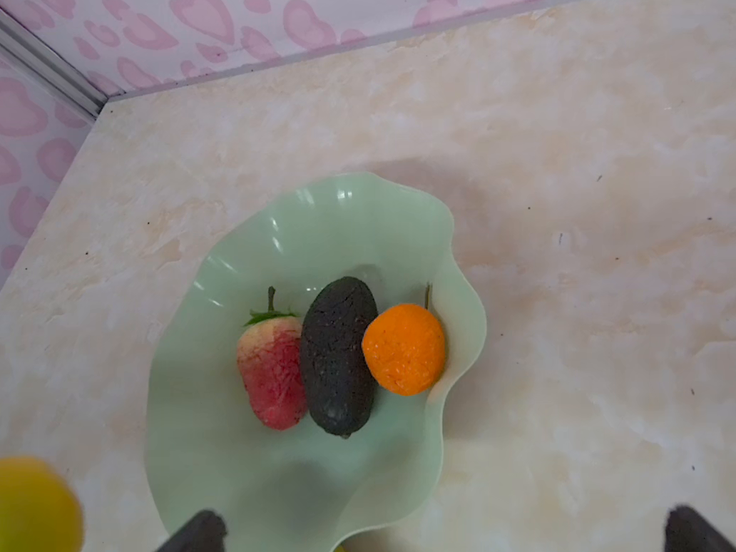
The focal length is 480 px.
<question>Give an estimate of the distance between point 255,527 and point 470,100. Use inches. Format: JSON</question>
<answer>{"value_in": 12.7}</answer>
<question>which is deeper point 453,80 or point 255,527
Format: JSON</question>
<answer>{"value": "point 453,80"}</answer>
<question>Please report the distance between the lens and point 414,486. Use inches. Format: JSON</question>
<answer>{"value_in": 9.2}</answer>
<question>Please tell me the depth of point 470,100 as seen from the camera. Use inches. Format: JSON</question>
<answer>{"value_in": 15.3}</answer>
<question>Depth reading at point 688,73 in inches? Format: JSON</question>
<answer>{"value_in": 11.7}</answer>
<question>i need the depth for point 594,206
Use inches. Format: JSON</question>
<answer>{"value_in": 11.6}</answer>
